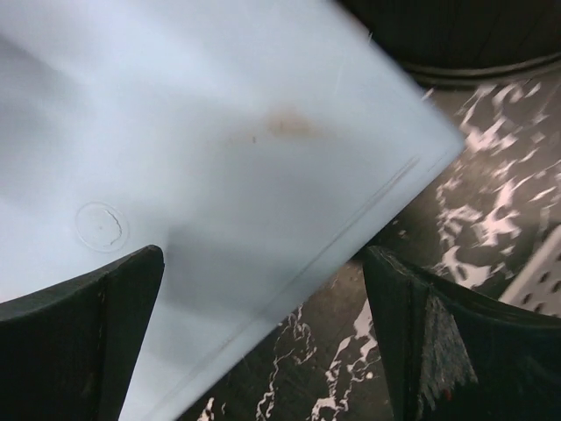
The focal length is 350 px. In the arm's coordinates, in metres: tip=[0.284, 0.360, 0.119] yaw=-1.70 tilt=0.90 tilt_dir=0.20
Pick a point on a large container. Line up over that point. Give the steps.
Large container: pixel (242, 136)
Going straight down, the gripper lands at: (264, 251)
Offset right in the picture ≈ -0.004 m
Offset up in the picture ≈ 0.048 m
Picture right, in the arm's axes = (cos(yaw), sin(yaw)) = (cos(-1.70), sin(-1.70)) = (-0.129, -0.992)
Picture up, in the arm's axes = (-sin(yaw), cos(yaw)) = (0.992, -0.129)
Move = offset right × picture right + offset up × picture up = -0.004 × (-0.129, -0.992) + 0.048 × (0.992, -0.129) = (0.048, -0.002) m
Goal = tip + move = (0.284, 0.360) + (0.048, -0.002) = (0.332, 0.358) m
Distance to move = √(0.048² + (-0.002)²) = 0.048 m
Lined up already (within 0.02 m)? 0.048 ≥ 0.02, so no
